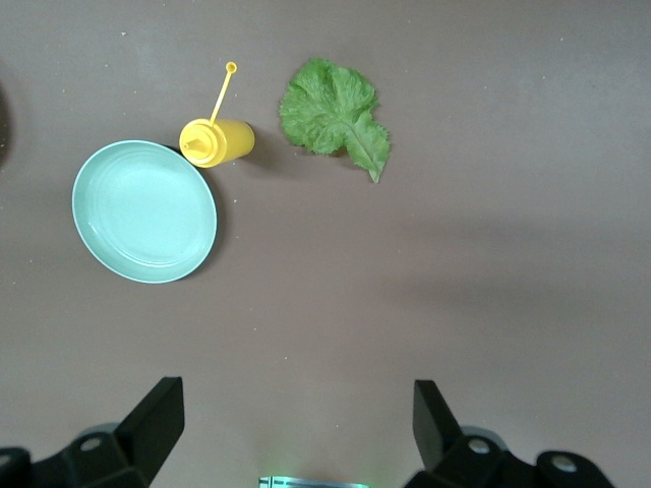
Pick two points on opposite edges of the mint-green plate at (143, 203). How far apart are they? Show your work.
Physical size: about 19.8 cm
Edge pixels: (90, 157), (198, 265)
Size in the image = sqrt((198 - 90)^2 + (265 - 157)^2) = 153 px
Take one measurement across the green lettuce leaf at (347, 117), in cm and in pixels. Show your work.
Physical size: about 14.2 cm
Edge pixels: (287, 90), (387, 136)
Size in the image = sqrt((387 - 287)^2 + (136 - 90)^2) = 110 px
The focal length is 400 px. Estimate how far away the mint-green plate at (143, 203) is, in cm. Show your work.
Distance from the camera = focal length * physical size / size in the image = 400 * 19.8 / 153 = 51.8 cm
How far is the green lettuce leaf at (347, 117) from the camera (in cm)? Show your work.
Distance from the camera = focal length * physical size / size in the image = 400 * 14.2 / 110 = 51.6 cm
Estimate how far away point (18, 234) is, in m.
0.575
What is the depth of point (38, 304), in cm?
60.7
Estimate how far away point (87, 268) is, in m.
0.587
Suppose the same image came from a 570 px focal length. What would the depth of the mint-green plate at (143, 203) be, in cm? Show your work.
Distance from the camera = focal length * physical size / size in the image = 570 * 19.8 / 153 = 73.8 cm
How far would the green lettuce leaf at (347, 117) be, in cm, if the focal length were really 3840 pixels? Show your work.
Distance from the camera = focal length * physical size / size in the image = 3840 * 14.2 / 110 = 495.7 cm
